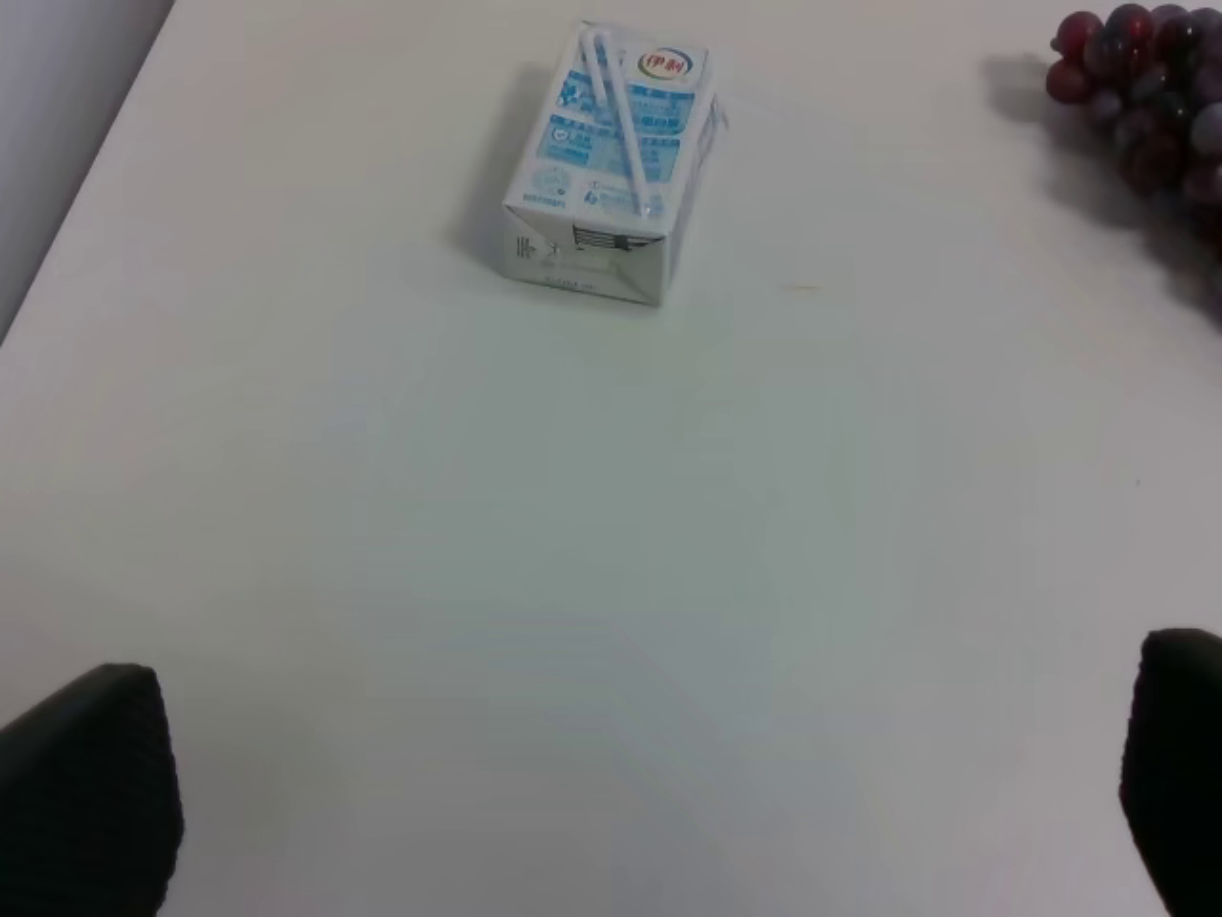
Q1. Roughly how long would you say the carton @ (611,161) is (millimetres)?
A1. 107 mm.

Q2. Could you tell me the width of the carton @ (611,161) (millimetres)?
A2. 65 mm.

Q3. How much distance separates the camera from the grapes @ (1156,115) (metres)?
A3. 0.451 m.

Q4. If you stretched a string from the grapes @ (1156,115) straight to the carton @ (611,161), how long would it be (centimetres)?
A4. 21.0 cm.

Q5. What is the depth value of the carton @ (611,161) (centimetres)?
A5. 43.4 cm.

